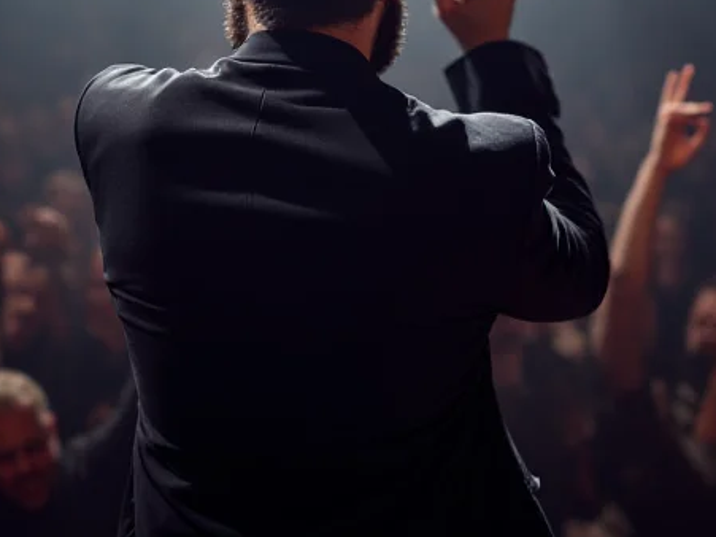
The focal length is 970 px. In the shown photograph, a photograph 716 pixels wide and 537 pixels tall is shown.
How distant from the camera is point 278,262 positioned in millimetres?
730

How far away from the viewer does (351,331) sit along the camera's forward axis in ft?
2.45

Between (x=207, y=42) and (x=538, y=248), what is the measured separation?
4.89m

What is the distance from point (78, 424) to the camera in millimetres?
2816

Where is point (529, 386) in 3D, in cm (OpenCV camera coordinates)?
(46, 32, 271)

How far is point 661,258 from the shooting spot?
3689mm

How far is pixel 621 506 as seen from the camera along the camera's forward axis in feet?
8.51

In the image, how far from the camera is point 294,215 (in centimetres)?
72

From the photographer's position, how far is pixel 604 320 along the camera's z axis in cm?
257

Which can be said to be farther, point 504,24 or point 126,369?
point 126,369

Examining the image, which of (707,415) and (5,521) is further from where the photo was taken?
(707,415)

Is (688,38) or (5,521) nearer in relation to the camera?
(5,521)

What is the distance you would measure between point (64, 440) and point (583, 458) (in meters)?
1.45

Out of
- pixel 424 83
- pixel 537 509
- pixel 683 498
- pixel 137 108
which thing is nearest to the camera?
pixel 137 108

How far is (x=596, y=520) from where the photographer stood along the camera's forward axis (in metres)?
2.61

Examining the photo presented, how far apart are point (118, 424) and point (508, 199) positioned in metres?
1.48

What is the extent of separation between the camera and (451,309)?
0.77 meters

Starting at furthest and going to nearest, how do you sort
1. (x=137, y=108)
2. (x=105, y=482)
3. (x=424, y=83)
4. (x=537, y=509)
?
(x=424, y=83)
(x=105, y=482)
(x=537, y=509)
(x=137, y=108)

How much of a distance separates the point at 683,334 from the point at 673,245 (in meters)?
0.40

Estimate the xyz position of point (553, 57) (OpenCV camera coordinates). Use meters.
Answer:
(1.22, -1.32, 6.10)

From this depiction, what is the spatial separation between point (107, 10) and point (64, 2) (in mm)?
262

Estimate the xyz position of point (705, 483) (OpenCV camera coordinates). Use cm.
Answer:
(86, 53, 254)

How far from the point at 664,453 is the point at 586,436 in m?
0.20
